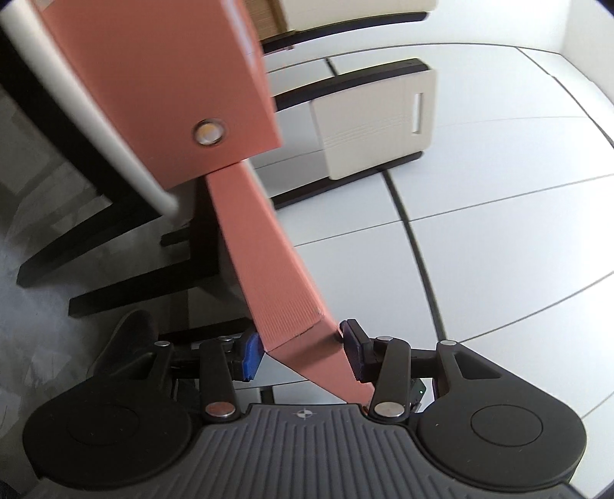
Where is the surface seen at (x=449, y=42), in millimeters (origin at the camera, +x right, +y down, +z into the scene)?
(836, -1242, 1144)

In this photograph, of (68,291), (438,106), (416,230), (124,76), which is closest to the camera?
(124,76)

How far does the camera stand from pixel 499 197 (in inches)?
28.61

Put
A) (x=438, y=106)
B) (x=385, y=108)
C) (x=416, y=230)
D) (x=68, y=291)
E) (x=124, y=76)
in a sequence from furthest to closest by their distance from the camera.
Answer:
(x=438, y=106) > (x=416, y=230) > (x=385, y=108) > (x=68, y=291) > (x=124, y=76)

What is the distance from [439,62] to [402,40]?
0.851 ft

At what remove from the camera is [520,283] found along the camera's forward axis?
618 millimetres

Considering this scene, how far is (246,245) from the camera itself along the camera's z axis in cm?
16.7

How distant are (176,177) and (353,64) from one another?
4.389 ft

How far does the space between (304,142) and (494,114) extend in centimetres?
79.3

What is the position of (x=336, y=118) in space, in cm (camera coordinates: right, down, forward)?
(7.4, -32.4, 61.2)

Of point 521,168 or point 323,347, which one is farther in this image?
point 521,168

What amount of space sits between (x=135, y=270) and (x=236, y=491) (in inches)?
31.71

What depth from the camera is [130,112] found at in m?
0.163

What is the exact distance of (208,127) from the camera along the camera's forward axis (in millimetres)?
194

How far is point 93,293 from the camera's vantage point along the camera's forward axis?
1.428 ft

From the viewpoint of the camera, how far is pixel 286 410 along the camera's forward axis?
0.061 metres

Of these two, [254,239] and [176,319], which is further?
[176,319]

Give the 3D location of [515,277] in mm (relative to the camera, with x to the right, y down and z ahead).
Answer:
(573, 54, 627)

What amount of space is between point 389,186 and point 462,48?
47.53 inches

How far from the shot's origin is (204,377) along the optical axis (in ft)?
0.247

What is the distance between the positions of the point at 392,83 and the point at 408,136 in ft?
0.683

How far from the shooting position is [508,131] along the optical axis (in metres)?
0.823

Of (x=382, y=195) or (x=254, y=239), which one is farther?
(x=382, y=195)
